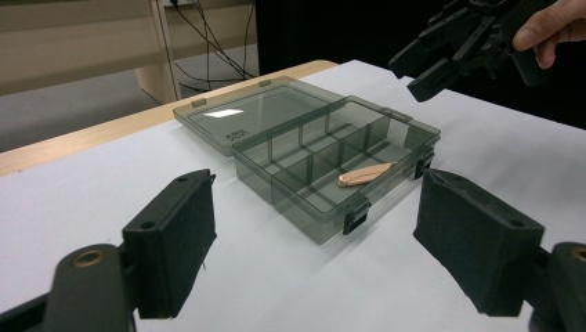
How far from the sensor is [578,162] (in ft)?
1.218

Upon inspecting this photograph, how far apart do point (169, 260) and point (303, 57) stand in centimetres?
132.2

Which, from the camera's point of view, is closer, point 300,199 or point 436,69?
point 300,199

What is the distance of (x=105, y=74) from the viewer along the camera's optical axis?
54.12 inches

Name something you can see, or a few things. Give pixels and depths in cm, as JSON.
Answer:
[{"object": "box", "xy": [332, 148], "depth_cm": 31.3}]

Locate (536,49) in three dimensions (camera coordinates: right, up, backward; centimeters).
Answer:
(21.8, 10.3, -26.4)

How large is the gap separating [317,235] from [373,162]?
0.460 feet

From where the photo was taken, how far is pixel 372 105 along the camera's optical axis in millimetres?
391

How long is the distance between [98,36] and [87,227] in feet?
4.461

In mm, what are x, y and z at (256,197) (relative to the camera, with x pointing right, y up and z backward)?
(-35, -32, -301)

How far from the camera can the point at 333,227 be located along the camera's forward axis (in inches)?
9.70

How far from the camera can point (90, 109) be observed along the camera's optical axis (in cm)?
172.0

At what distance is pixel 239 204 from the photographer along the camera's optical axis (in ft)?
0.961

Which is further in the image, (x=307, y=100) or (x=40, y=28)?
(x=40, y=28)

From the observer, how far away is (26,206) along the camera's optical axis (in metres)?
0.279

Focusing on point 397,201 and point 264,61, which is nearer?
point 397,201

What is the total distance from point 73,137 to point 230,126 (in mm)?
221

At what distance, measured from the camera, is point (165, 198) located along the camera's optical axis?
78mm
